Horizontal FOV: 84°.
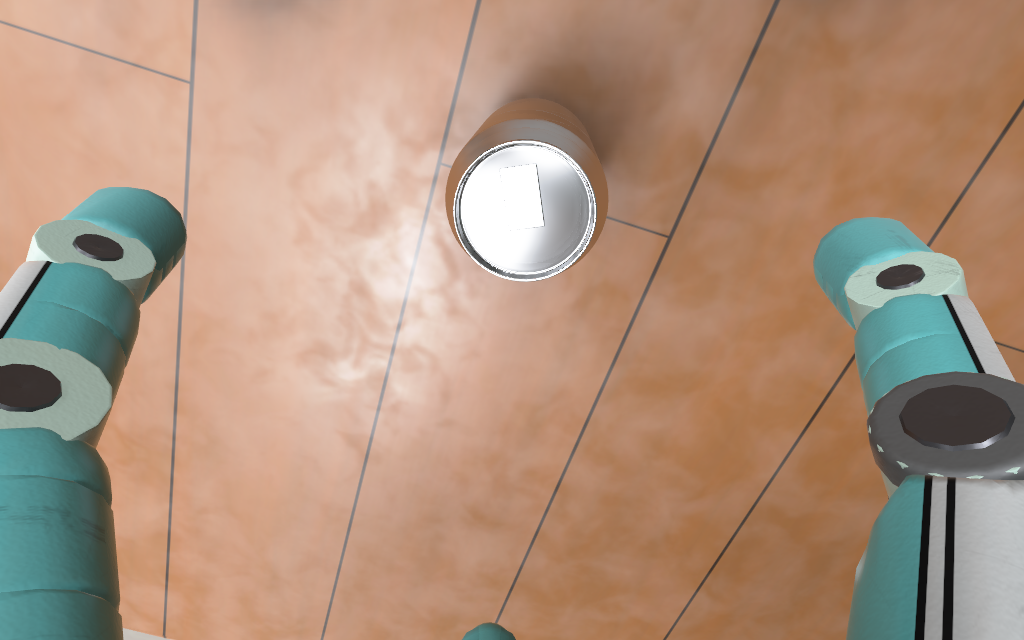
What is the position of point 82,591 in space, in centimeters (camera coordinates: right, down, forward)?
(-4.0, 2.5, 5.3)

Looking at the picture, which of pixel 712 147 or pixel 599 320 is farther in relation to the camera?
pixel 599 320

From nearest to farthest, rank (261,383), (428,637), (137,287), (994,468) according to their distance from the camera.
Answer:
(994,468) < (137,287) < (261,383) < (428,637)

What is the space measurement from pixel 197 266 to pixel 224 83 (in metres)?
0.115

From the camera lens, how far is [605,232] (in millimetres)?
336

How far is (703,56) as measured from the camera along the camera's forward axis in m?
0.292

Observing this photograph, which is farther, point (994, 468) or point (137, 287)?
point (137, 287)

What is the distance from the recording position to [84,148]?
332 mm

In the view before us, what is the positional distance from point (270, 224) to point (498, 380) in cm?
17.3

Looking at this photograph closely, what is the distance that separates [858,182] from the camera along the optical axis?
31.5 centimetres

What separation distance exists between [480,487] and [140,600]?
0.338m

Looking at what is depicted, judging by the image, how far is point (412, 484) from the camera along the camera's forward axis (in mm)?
429

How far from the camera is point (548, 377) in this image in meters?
0.381

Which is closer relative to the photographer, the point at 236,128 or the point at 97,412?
the point at 97,412

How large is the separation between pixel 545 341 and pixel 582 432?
7.6 cm

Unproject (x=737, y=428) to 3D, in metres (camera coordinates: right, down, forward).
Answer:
(0.153, 0.074, 0.390)

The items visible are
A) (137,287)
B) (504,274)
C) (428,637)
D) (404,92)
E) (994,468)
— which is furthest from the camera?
(428,637)

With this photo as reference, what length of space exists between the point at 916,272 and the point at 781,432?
33.1 centimetres

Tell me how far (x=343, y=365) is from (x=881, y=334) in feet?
1.137

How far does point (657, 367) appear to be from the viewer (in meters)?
0.373

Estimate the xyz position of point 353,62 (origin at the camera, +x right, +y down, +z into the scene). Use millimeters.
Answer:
(-84, -136, 303)

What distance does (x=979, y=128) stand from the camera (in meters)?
0.299

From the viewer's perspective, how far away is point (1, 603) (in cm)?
4.8
